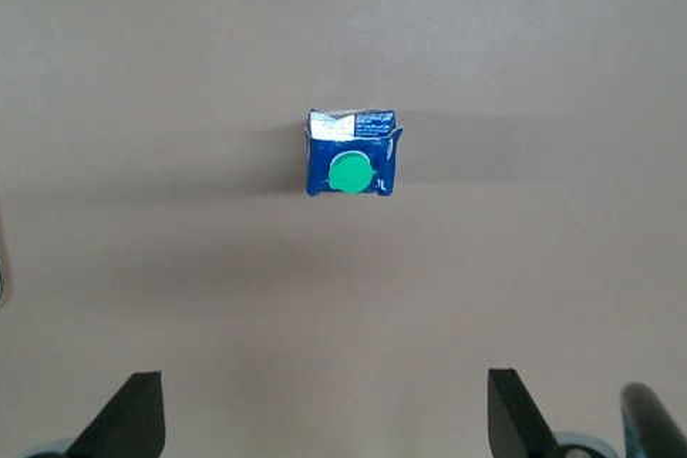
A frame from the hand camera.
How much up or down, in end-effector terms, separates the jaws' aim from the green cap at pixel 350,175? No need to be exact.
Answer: up: 31 mm
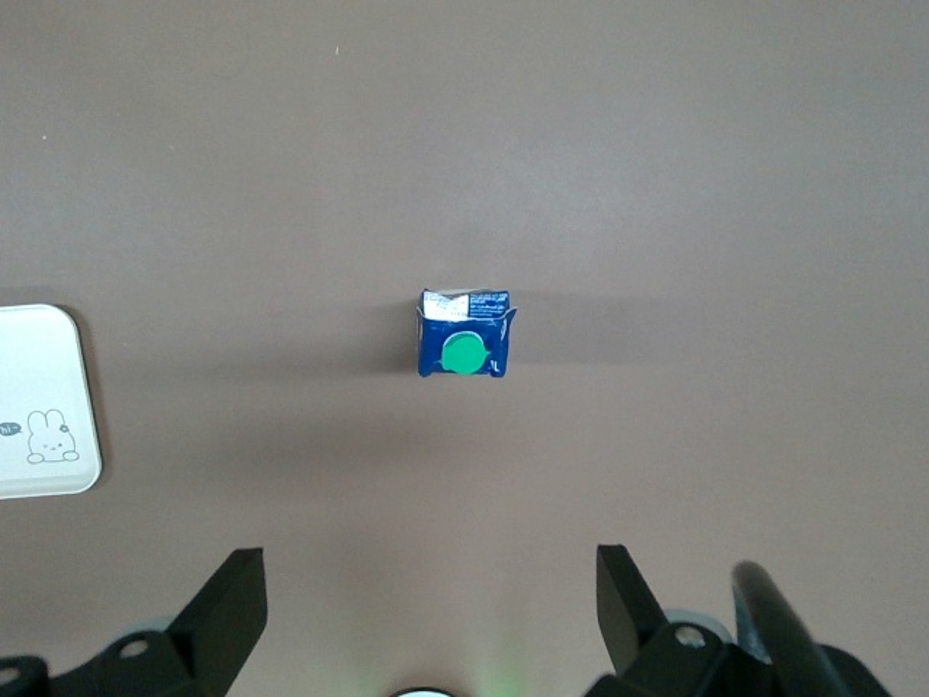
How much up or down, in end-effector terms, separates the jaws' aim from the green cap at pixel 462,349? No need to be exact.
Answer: up: 30 mm
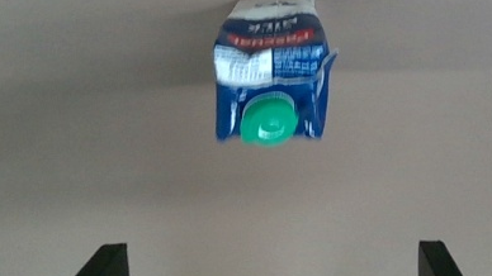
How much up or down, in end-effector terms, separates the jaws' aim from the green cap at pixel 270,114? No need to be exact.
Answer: up: 19 mm
